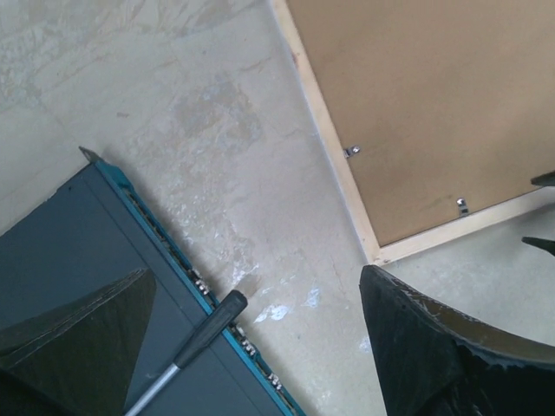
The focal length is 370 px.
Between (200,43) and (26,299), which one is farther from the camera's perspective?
(200,43)

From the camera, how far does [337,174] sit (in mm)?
354

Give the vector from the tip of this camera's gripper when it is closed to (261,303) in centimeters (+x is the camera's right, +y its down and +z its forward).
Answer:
(-0.8, 6.8, 21.7)

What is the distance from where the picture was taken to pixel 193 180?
373 mm

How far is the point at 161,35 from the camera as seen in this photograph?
1.252ft

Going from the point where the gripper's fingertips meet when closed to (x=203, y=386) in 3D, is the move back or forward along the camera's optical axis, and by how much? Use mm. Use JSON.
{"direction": "forward", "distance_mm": 173}

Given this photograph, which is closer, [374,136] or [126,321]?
[126,321]

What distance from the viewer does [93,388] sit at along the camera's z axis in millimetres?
96

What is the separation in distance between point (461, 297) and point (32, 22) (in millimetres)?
520

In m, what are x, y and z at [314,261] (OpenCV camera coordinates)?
(0.036, 0.052, 0.365)

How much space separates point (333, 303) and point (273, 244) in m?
0.08

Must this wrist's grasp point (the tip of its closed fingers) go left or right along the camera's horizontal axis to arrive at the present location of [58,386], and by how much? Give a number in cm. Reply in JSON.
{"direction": "left", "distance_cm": 4.1}

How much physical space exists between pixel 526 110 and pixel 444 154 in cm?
9.3

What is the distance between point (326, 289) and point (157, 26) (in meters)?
0.32

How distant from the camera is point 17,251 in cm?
33.2

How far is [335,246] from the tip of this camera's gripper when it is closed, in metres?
0.23

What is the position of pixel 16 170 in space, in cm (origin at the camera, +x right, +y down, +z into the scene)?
(-27.0, -3.9, 38.1)

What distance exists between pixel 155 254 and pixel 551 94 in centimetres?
40.5

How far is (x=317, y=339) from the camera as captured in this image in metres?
0.36

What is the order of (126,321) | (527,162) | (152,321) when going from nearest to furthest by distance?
(126,321) → (152,321) → (527,162)

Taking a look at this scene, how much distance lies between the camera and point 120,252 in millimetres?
329

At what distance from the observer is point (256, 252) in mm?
367

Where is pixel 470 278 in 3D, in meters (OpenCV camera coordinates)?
(0.187, 0.068, 0.358)

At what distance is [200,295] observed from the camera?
12.76 inches

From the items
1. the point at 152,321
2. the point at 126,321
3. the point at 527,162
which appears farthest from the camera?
the point at 527,162

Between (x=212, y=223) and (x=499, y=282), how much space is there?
0.938ft

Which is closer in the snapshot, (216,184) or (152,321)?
(152,321)
